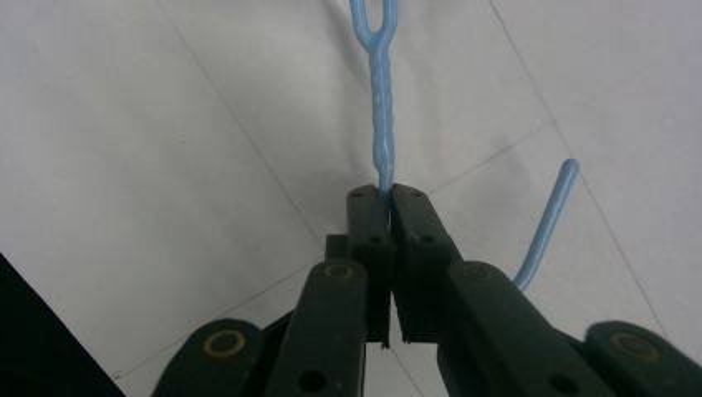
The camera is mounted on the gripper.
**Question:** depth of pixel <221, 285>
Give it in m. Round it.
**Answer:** 0.14 meters

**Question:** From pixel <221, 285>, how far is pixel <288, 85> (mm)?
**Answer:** 80 millimeters

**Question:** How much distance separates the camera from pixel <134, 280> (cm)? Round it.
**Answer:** 14 centimeters

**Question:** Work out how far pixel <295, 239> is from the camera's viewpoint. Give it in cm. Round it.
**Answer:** 13 centimeters

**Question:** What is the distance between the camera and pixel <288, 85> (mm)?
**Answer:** 123 millimeters

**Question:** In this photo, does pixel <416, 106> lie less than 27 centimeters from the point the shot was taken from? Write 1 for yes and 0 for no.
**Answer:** 1

